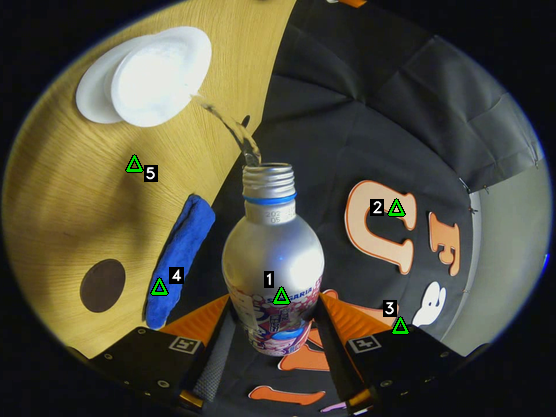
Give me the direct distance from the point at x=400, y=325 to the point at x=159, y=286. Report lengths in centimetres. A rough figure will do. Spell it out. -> sixty-six centimetres
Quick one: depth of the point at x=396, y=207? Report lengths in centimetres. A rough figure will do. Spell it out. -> forty-eight centimetres
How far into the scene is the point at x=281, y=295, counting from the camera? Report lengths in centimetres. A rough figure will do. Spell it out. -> eight centimetres
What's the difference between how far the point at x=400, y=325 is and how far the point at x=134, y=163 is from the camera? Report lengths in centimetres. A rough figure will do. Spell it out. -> twenty-four centimetres
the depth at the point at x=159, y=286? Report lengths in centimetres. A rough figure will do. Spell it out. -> twenty-four centimetres
